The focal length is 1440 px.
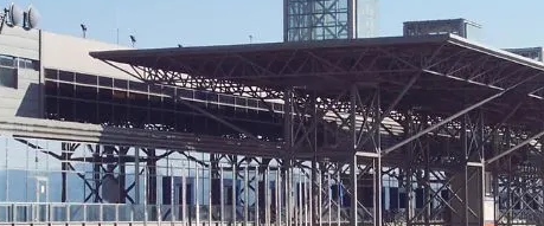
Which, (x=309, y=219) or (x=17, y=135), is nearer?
(x=17, y=135)

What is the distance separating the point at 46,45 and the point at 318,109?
14.7 metres

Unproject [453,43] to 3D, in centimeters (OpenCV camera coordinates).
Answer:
(791, -305, 6301)

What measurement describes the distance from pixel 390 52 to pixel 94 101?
18.0 meters

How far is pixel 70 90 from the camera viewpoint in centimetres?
7395

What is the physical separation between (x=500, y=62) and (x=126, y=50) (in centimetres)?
1833

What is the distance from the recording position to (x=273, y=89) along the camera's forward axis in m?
73.8

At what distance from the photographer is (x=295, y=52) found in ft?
216

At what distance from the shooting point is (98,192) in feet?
217

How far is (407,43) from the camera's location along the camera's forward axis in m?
63.1

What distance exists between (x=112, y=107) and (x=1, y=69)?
9.62 meters

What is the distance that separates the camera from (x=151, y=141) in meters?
68.4

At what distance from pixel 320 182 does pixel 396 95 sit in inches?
245

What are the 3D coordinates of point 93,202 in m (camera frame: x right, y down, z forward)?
(-7.93, 3.99, 63.73)

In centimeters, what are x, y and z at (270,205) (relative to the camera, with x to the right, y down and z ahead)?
(-6, 489, 7632)

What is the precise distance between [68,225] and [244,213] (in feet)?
49.1

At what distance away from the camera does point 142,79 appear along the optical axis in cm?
6991

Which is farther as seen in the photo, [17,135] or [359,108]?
[359,108]

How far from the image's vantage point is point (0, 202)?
5705 cm

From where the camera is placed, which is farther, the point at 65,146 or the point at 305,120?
the point at 305,120

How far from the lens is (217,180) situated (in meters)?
74.8
